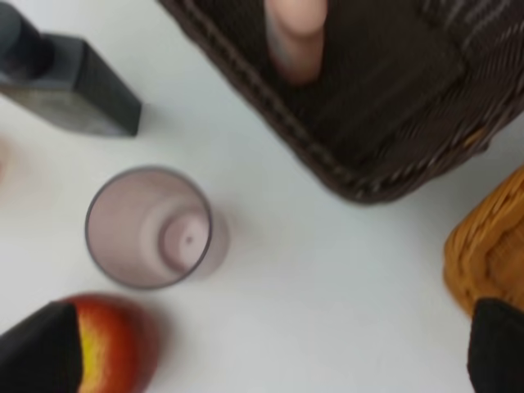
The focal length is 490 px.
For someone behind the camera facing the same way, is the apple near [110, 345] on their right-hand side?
no

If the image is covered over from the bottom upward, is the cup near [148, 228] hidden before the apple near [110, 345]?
no

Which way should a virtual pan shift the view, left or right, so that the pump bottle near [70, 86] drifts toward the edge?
right

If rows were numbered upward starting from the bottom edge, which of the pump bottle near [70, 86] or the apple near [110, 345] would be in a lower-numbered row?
the apple

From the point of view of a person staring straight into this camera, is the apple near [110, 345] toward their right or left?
right

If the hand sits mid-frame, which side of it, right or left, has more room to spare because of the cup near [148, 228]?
right

